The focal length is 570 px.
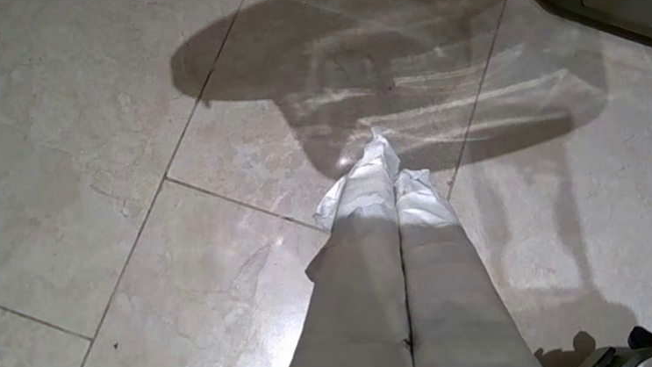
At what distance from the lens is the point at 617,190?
0.720 metres

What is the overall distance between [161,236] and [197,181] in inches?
3.14

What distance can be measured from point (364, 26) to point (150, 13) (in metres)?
0.288

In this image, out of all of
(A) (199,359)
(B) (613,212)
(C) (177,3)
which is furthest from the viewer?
(C) (177,3)

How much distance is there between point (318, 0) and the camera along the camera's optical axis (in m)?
0.796

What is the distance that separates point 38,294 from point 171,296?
6.08 inches

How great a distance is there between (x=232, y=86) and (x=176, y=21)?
0.402ft

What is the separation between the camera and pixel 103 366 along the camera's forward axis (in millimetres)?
642

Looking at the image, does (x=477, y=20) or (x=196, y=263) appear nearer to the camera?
(x=196, y=263)

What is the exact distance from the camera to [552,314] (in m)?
0.670

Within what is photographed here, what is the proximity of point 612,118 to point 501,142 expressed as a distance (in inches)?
6.15

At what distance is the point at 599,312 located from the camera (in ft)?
2.203

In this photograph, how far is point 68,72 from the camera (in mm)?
751

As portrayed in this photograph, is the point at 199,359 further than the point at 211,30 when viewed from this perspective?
No

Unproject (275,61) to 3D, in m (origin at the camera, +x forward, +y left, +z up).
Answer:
(0.765, 0.068, 0.161)

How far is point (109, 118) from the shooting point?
0.733 meters

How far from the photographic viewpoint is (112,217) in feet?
2.277

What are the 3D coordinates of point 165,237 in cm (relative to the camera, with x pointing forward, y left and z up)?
(68.8, 19.5, -6.4)

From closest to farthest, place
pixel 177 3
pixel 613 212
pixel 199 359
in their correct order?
pixel 199 359
pixel 613 212
pixel 177 3

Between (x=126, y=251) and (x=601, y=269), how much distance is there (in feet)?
1.885

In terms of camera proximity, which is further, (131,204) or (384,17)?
(384,17)

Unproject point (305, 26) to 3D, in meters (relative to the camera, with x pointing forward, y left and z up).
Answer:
(0.783, 0.029, 0.212)

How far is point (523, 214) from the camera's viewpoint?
708 mm
